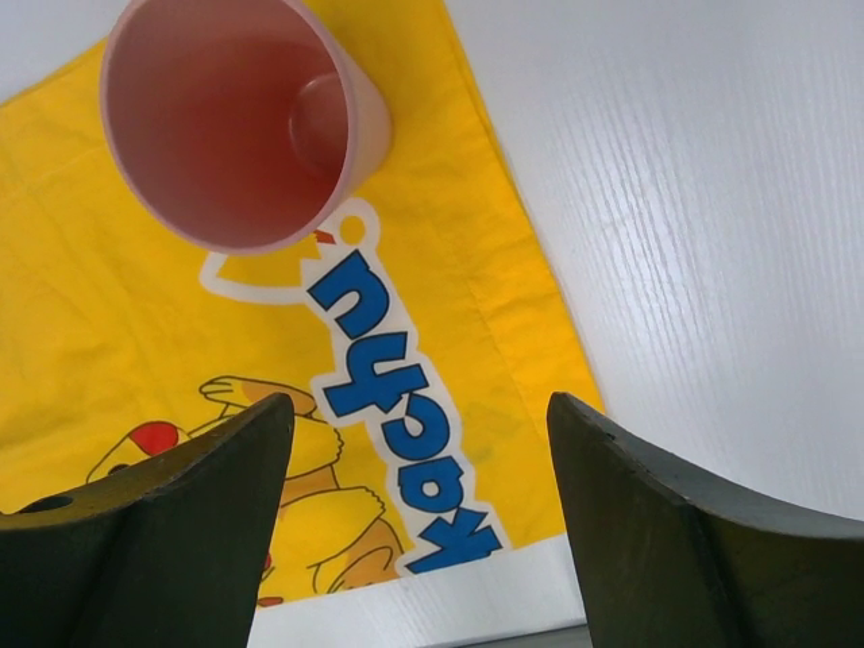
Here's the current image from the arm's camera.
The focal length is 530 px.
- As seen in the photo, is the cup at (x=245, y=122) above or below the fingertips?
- Above
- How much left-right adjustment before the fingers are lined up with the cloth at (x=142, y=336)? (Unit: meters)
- Left by 0.185 meters
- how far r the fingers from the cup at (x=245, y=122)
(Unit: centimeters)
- 16.8 centimeters
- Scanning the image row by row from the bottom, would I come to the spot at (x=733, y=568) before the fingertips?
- Yes
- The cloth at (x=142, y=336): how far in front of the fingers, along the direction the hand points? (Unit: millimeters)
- 137 millimeters
